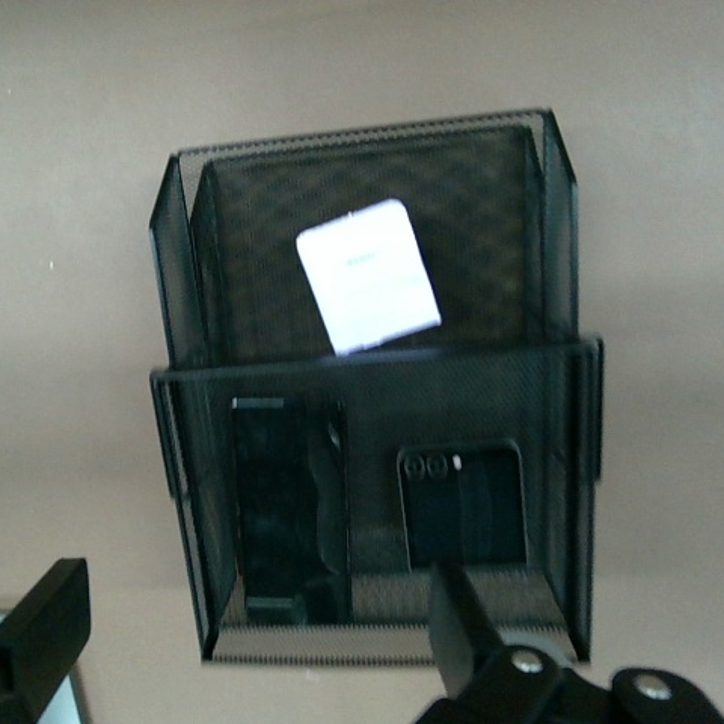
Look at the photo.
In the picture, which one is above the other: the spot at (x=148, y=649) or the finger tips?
The finger tips
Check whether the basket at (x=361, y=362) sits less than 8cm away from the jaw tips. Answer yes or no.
No
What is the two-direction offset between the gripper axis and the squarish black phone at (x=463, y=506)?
10.8cm right, 4.6cm down
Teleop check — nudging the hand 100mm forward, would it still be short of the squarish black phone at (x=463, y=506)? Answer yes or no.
Yes
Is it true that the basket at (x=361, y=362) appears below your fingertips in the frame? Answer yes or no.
No
